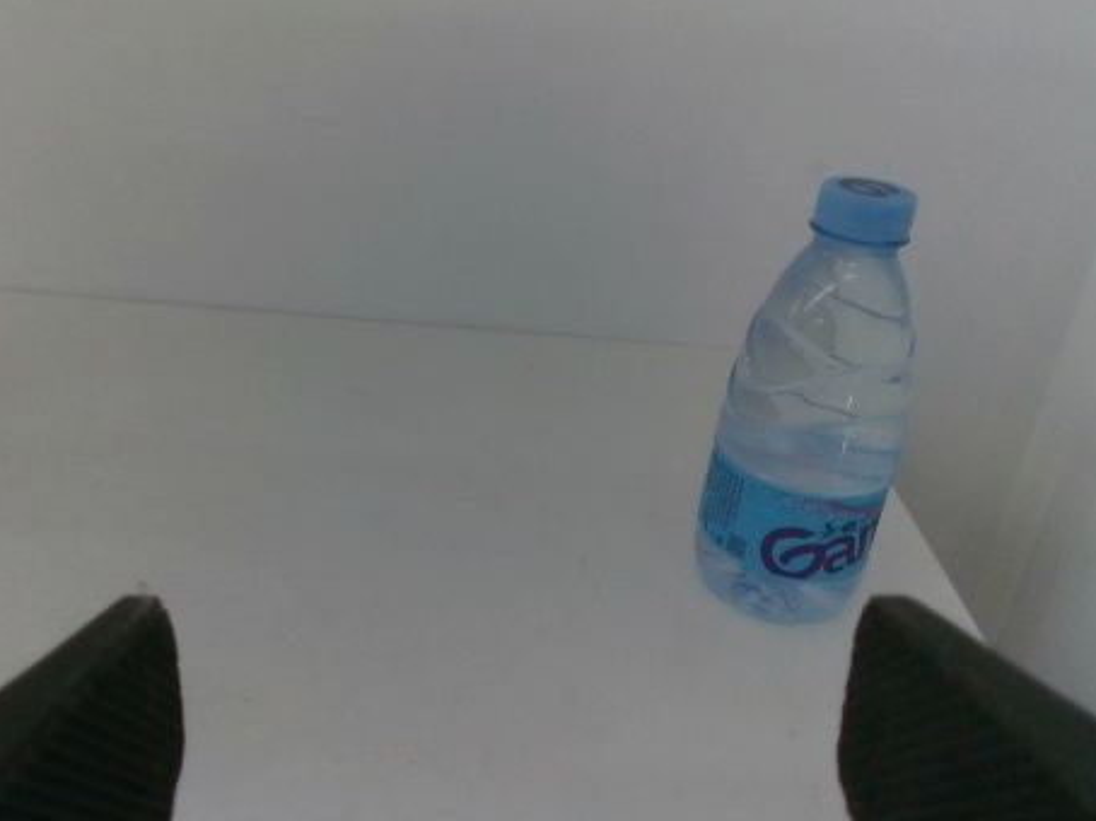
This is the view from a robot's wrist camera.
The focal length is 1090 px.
Input: With the gripper opened to 3.8 cm, will the bottle at x=812, y=414 fit between the fingers?
Output: nope
Input: how far is the blue cap at x=867, y=206 from the bottle at x=812, y=414 in real life
Tell me briefly.
Output: They're about 7.2 cm apart.
Input: Along the viewing direction, how far away is the bottle at x=812, y=414? Tell me briefly.
Output: That's 37.2 cm.
Input: From the image, estimate how long the bottle at x=812, y=414 really is. Tell me briefly.
Output: around 16.4 cm
